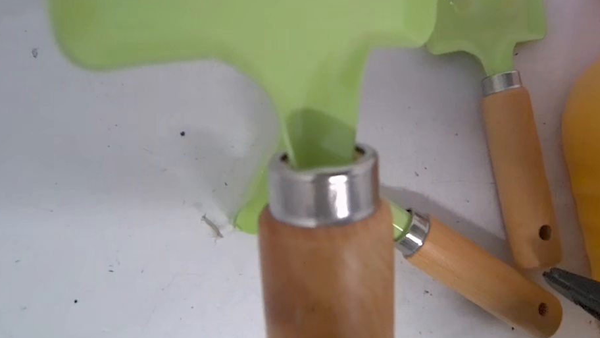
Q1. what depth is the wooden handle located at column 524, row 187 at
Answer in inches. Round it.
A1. about 8 in

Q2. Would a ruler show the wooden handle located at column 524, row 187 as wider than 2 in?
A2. no

